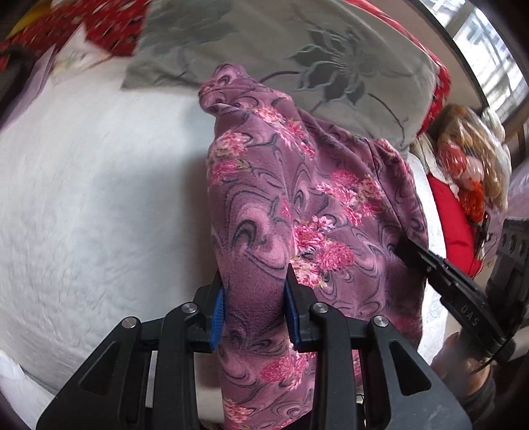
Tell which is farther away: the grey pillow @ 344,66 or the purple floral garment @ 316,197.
The grey pillow.
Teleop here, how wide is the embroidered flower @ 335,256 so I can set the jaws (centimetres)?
2.4 centimetres.
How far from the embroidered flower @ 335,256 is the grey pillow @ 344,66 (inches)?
11.6 inches.
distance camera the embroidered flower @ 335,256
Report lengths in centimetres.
15.9 centimetres.
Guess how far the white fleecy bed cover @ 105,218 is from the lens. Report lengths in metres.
0.170 metres.
